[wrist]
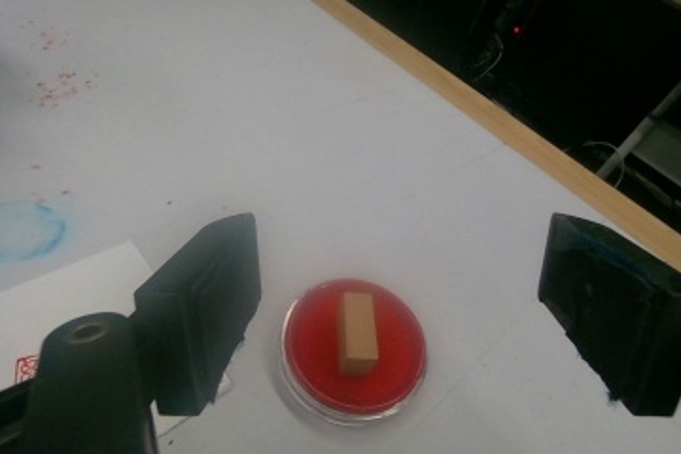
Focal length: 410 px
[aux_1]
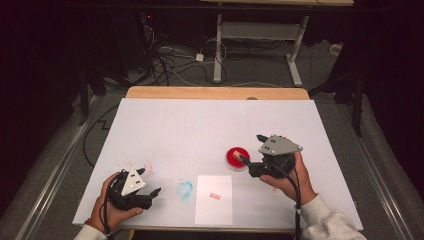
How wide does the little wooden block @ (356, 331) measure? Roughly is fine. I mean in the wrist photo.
Around 19 mm across.
